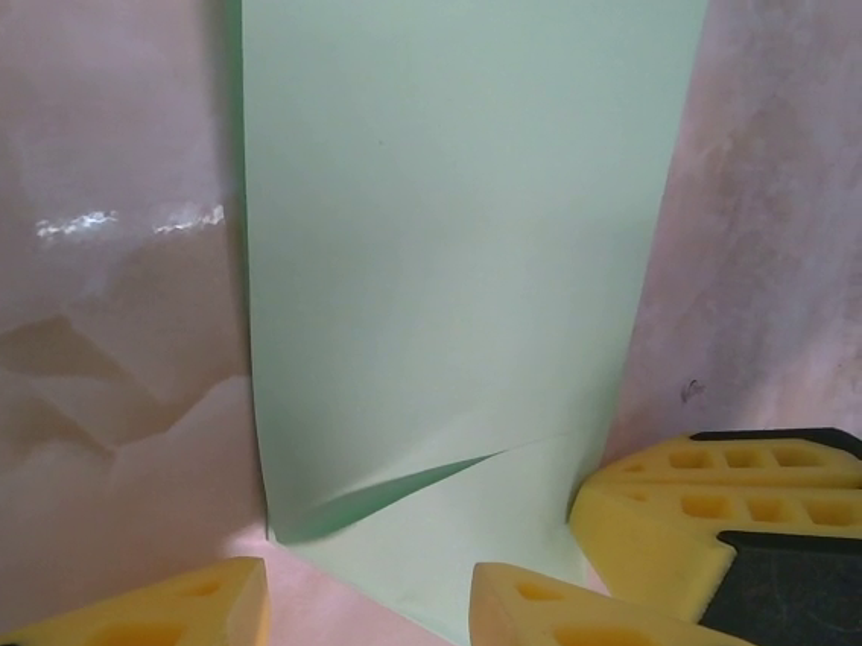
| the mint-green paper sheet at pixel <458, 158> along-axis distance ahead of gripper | 4.5 cm |
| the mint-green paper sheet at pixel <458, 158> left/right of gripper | right |
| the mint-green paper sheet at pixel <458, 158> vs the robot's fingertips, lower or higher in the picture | higher |
